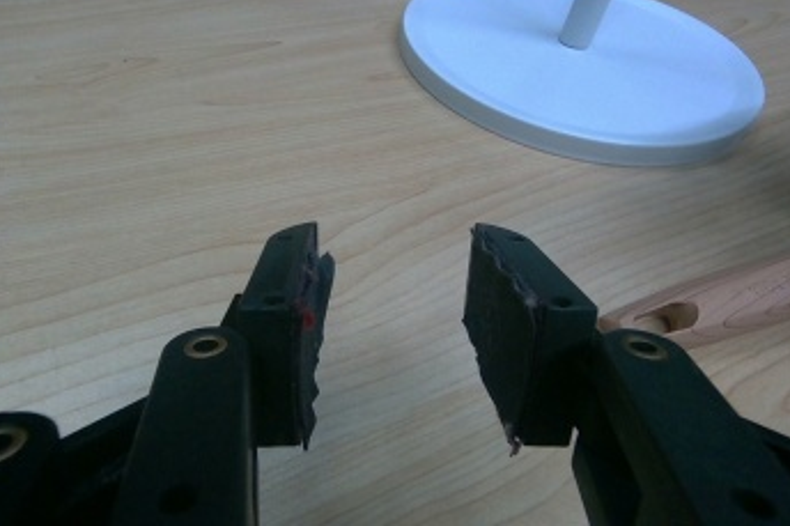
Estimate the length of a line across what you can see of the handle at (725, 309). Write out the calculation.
Actual size ≈ 2.1 cm
Edges: (715, 274), (734, 336)
Size in the image = √((734 - 715)² + (336 - 274)²) = 65 px
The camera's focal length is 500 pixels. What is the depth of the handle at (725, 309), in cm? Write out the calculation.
Depth = focal length × actual size / size in the image = 500 × 2.1 / 65 = 16.2 cm
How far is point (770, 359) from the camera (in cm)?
17.5
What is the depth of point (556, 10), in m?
0.331
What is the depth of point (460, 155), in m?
0.239
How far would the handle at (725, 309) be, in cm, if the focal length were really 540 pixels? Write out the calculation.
Depth = focal length × actual size / size in the image = 540 × 2.1 / 65 = 17.4 cm
